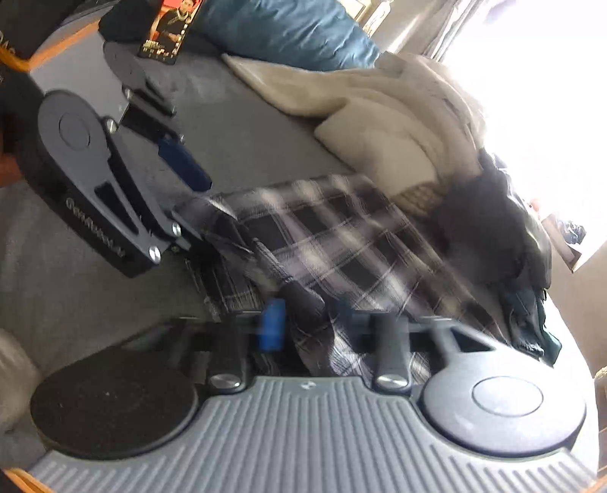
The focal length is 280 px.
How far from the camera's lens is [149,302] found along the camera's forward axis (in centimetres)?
13.6

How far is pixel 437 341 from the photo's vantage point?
0.067m

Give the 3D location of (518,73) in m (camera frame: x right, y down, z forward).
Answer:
(1.404, -1.058, 1.267)

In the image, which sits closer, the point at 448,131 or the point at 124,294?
the point at 124,294

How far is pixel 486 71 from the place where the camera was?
1368 mm

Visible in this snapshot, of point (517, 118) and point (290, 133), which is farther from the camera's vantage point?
point (517, 118)

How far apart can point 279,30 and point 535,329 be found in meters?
0.796

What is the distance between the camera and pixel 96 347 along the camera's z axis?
0.336 feet

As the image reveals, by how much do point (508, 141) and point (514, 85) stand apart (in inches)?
16.13

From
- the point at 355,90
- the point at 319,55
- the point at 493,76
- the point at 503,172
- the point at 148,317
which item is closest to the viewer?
the point at 148,317

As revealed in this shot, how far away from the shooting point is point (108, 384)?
4.3 centimetres

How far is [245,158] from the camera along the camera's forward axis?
0.269 m

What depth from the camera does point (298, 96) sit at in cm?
45.0

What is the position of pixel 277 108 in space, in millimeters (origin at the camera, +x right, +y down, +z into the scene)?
(-52, -209, 446)

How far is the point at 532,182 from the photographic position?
1.436 metres

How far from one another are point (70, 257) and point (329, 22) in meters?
0.715

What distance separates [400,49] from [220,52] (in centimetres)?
124.6

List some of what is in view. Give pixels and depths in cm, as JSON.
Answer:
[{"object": "cream blanket", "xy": [398, 125], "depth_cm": 38.7}]
